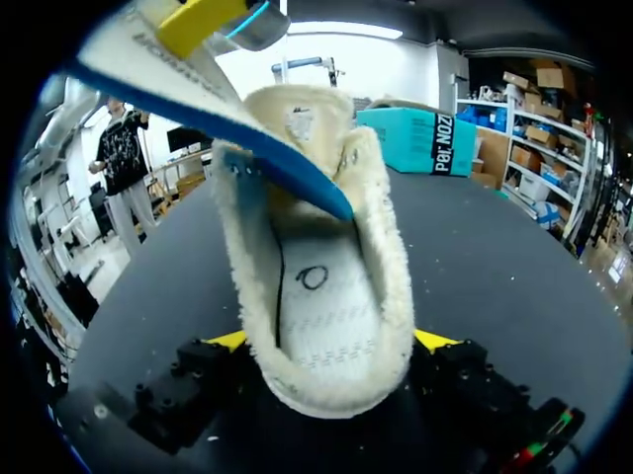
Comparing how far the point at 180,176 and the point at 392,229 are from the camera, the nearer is the point at 392,229.
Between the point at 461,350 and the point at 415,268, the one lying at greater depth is the point at 415,268.
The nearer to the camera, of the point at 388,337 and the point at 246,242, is the point at 388,337.
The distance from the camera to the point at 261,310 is 3.1 inches.
